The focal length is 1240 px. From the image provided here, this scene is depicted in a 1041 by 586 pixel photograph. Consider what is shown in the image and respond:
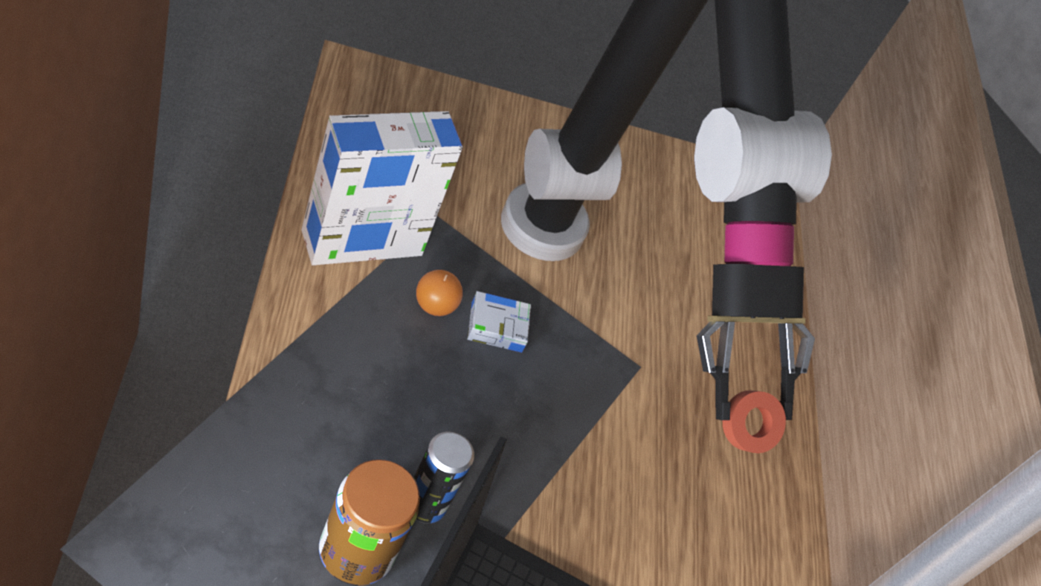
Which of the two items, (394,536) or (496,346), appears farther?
(496,346)

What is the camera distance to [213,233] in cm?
280.3

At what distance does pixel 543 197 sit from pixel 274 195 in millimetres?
1379

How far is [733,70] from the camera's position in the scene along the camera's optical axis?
49.98 inches

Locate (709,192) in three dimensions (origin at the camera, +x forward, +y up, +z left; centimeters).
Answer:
(129.0, 10.5, -19.7)

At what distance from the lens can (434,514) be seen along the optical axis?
1459 millimetres

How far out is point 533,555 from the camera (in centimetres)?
148.3

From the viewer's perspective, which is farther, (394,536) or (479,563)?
(479,563)

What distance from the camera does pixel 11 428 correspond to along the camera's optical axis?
1510 millimetres

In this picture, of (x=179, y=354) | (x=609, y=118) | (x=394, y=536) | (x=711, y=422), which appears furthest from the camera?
(x=179, y=354)

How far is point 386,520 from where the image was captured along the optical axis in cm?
130.5

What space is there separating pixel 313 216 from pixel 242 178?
4.461ft

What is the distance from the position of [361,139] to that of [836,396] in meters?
0.742

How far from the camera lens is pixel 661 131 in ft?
11.340

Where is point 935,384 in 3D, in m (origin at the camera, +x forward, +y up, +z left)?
(1.471, -0.108, -0.492)

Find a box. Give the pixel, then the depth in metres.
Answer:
(499,322), 1.658 metres

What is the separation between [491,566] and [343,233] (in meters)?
0.474

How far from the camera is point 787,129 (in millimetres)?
1256
